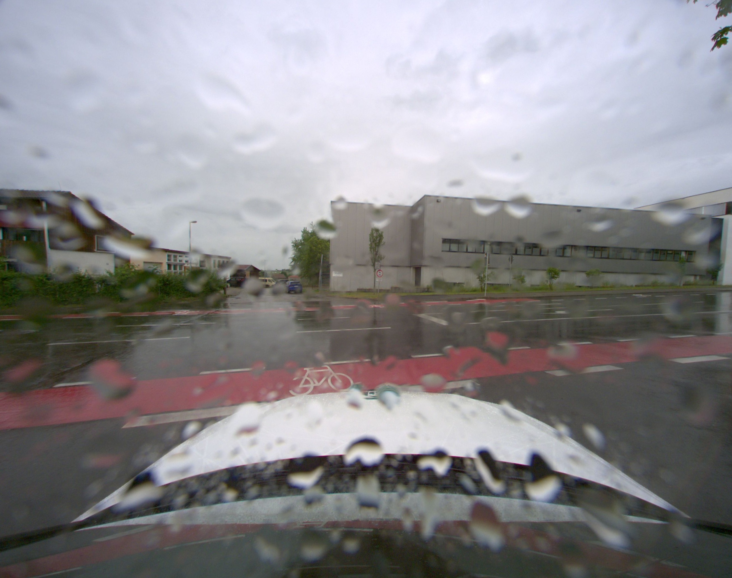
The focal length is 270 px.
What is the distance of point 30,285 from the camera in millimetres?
14705

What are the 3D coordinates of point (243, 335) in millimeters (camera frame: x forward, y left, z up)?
(7852, 3662, -1379)

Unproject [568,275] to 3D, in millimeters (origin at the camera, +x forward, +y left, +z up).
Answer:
(32030, -23035, 1324)

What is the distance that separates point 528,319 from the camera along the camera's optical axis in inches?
418

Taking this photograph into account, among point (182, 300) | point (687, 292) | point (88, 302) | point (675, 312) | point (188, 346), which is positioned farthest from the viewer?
point (687, 292)

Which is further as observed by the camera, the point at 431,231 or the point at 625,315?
the point at 431,231

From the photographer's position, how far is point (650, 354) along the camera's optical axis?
5.97 meters

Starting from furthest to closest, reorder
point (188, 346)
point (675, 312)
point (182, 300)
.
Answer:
point (182, 300), point (675, 312), point (188, 346)

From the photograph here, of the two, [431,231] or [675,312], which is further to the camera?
[431,231]

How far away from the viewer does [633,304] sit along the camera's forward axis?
16.0 meters

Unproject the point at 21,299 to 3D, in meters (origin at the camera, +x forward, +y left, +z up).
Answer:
(14.46, 18.45, -0.60)

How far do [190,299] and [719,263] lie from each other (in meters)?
53.5

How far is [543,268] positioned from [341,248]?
23552 mm

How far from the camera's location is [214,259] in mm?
45337

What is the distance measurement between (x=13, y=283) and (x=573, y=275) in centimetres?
4606

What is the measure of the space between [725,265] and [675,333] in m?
46.0

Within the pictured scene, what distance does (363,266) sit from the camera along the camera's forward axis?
33.9 m

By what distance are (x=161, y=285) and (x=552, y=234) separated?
38.0m

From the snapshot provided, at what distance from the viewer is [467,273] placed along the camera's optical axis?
99.9ft

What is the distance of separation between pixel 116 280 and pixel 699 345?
86.3 ft

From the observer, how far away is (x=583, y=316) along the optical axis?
11.5 metres

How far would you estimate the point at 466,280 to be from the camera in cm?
3048

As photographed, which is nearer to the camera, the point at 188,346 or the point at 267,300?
the point at 188,346
